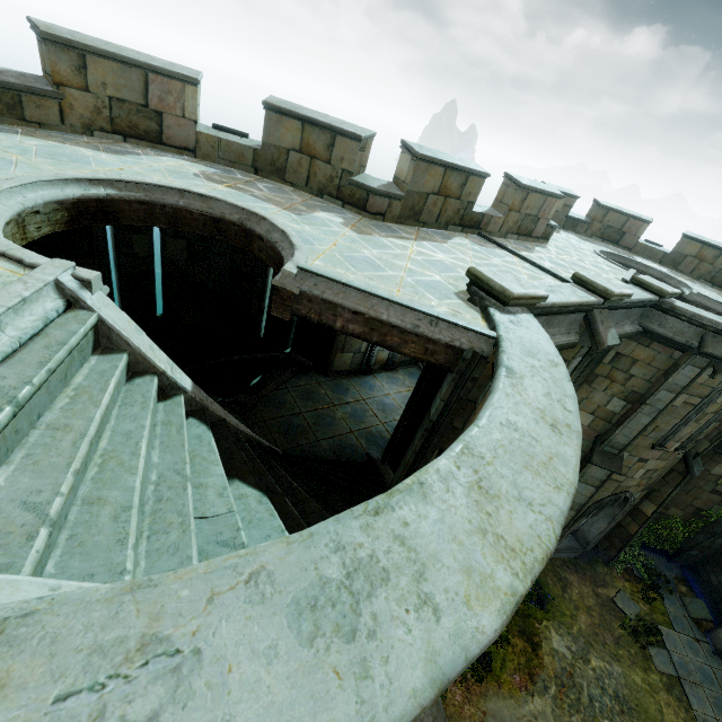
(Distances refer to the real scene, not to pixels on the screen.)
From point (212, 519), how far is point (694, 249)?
20.4 m

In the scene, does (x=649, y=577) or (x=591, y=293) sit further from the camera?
(x=649, y=577)

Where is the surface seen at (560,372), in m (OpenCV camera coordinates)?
(2.22, 0.13, 4.03)

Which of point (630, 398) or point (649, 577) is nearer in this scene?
point (630, 398)

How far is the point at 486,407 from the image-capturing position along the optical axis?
3090 millimetres

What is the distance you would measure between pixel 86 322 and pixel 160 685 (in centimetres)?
275

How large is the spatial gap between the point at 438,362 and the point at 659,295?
25.9 feet

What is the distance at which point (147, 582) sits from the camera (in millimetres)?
1436

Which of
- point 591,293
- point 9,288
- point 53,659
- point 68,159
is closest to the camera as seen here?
point 53,659

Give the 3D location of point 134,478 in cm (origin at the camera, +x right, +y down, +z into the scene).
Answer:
(-165, 86, 264)

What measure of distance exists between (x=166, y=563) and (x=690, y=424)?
14.3m

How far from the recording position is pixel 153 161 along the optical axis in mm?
6746

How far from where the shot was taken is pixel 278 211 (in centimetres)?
641

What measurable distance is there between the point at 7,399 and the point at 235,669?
2136 mm

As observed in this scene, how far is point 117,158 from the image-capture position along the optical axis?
248 inches

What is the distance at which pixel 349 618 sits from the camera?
1.53 m

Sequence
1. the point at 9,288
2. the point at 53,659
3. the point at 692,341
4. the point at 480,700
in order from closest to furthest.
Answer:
the point at 53,659 → the point at 9,288 → the point at 692,341 → the point at 480,700

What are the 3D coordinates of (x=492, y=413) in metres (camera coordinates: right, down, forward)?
(1.10, 0.44, 3.03)

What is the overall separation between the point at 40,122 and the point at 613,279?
44.1 ft

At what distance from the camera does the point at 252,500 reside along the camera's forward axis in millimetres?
3629

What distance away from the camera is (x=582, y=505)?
40.3 feet

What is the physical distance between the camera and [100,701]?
115 cm

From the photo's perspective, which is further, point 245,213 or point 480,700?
point 480,700
